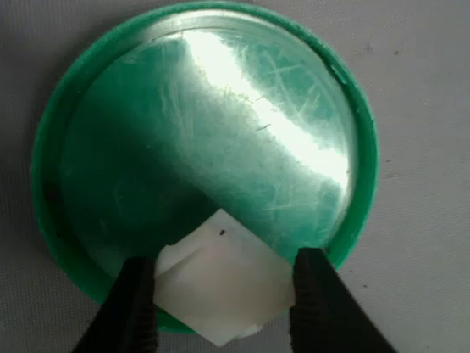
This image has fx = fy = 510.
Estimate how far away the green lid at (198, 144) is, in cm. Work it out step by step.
True size ≈ 8.7 cm
Endpoints: (31, 169), (372, 119)
Size in the image = sqrt((372 - 31)^2 + (169 - 119)^2) = 345 px
Distance from the camera = focal length * true size / size in the image = 510 * 8.7 / 345 = 12.9 cm
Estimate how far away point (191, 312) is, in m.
0.12
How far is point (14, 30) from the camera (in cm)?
12.0
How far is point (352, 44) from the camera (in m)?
0.13
